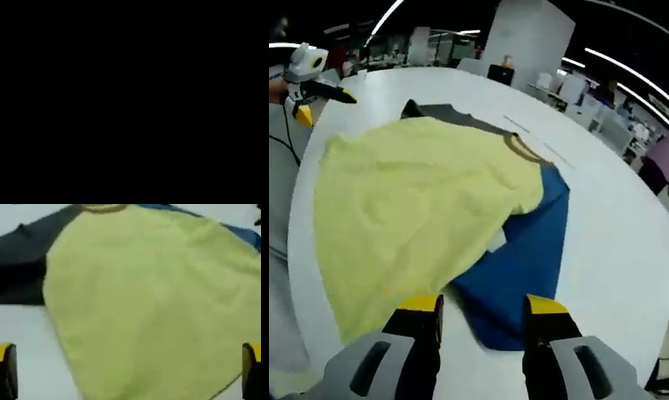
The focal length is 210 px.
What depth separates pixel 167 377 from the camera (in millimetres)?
193

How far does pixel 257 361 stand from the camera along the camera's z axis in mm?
85

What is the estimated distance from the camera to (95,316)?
0.233 m

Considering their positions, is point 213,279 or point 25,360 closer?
point 25,360

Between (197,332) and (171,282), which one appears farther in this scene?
(171,282)

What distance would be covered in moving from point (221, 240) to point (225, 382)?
11.25 inches

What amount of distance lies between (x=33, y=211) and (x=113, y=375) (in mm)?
380

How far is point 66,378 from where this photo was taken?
18.4cm

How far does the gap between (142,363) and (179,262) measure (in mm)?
176

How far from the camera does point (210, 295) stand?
0.900 ft

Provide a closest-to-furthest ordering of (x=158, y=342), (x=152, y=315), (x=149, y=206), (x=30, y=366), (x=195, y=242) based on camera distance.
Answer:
(x=30, y=366) → (x=158, y=342) → (x=152, y=315) → (x=195, y=242) → (x=149, y=206)

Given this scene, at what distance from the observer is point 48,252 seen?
29.6 centimetres

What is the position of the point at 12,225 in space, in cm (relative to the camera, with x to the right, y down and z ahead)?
(-23.4, -14.0, 34.5)

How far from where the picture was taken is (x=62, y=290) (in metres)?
0.250

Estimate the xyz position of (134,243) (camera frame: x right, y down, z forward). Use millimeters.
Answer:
(7, -94, 334)

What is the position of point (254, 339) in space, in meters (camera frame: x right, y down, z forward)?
(0.155, 0.054, 0.230)

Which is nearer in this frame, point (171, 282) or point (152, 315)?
point (152, 315)

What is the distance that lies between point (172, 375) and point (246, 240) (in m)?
0.324

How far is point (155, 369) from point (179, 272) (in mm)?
156

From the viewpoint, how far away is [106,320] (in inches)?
9.15

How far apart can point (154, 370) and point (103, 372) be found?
0.049 m

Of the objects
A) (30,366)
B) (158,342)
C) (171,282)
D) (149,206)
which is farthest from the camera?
(149,206)

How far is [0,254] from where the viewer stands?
266 mm
